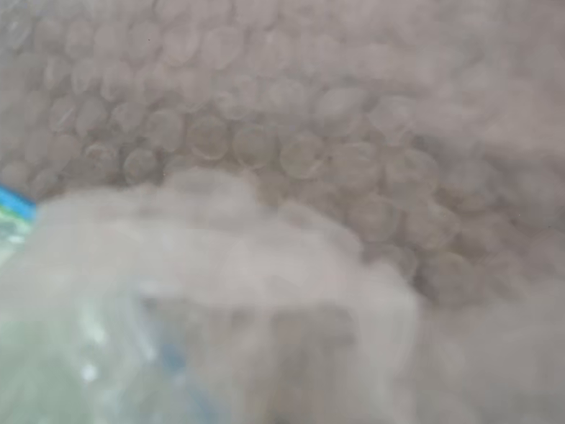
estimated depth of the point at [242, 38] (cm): 11.0
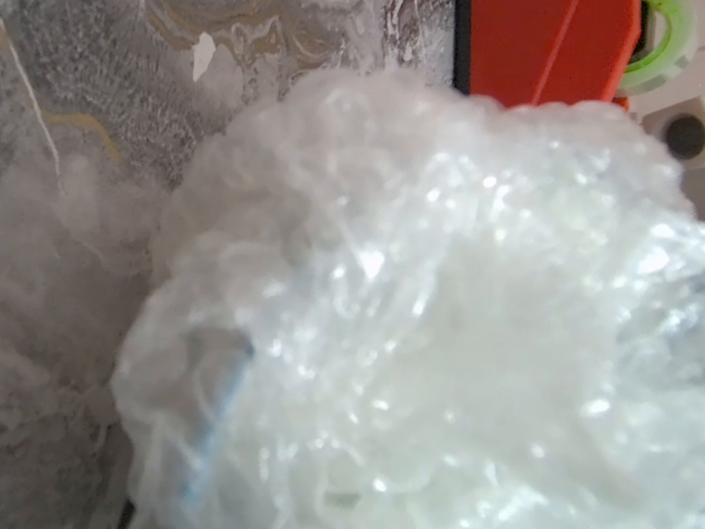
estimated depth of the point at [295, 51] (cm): 15.5
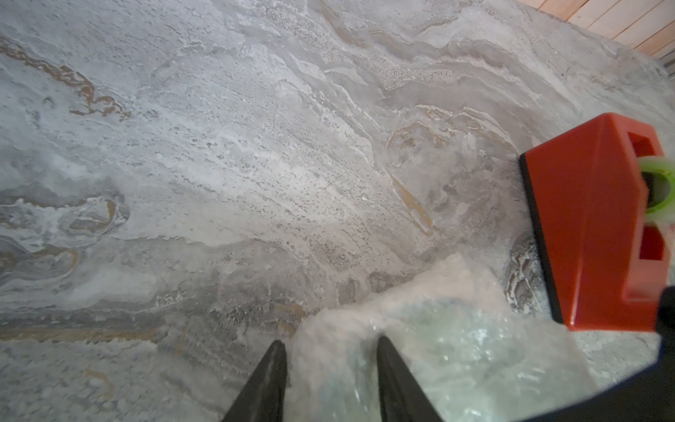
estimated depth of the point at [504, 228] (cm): 20.4
